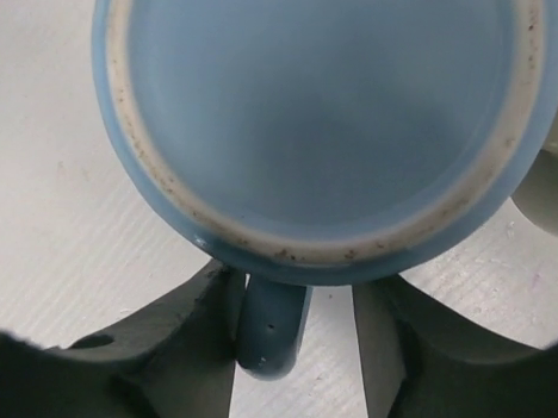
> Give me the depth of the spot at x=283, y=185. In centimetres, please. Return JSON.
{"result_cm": 10}
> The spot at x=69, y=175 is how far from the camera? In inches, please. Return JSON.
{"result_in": 8}
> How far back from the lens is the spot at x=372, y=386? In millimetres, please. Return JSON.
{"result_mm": 111}
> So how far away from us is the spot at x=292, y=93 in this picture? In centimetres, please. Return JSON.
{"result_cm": 10}
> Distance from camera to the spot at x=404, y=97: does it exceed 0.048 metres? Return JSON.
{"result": true}
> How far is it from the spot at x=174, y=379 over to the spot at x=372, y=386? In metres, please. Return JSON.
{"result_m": 0.06}
